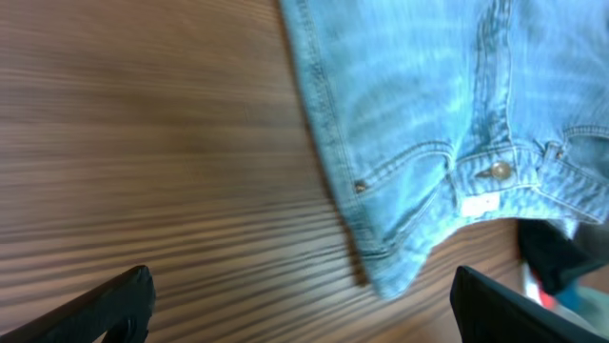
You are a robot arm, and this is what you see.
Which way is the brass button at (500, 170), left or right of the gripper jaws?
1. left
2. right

2. right

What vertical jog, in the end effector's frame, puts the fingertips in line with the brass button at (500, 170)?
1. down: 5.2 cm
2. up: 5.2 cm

1. down: 5.2 cm

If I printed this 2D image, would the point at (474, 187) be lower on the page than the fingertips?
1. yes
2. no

2. no

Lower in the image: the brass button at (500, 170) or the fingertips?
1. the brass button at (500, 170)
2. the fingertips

2. the fingertips

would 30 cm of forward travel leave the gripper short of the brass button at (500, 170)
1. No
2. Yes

1. No

